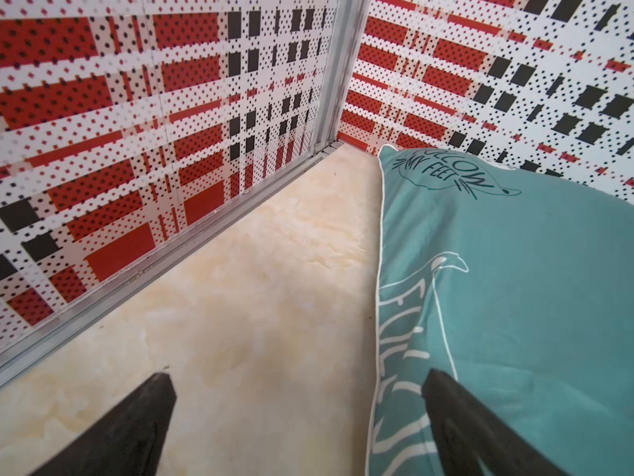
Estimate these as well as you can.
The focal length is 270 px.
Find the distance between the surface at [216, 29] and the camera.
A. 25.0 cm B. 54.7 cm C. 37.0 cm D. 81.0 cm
A
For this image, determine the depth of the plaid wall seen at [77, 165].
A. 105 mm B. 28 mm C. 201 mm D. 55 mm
C
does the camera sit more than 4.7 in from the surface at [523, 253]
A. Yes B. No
A
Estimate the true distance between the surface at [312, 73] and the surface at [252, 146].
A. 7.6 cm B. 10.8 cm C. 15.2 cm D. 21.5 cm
C
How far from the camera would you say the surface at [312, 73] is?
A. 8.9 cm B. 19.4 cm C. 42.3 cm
C
